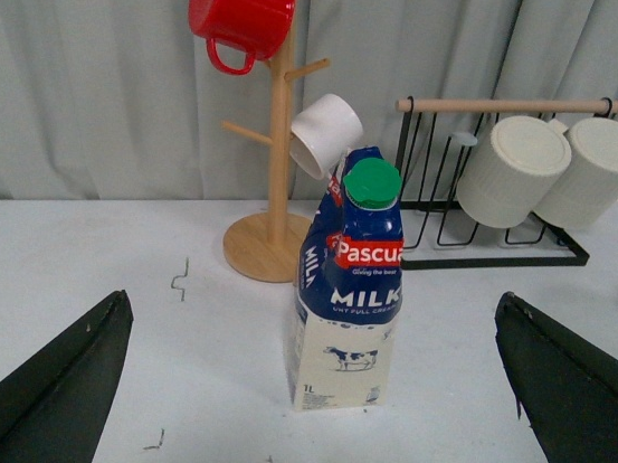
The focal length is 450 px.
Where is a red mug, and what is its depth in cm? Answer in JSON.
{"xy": [240, 7], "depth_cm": 35.3}
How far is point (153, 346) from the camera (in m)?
0.41
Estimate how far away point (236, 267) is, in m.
0.49
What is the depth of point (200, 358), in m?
0.40
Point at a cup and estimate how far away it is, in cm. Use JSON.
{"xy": [327, 128], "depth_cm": 46.2}
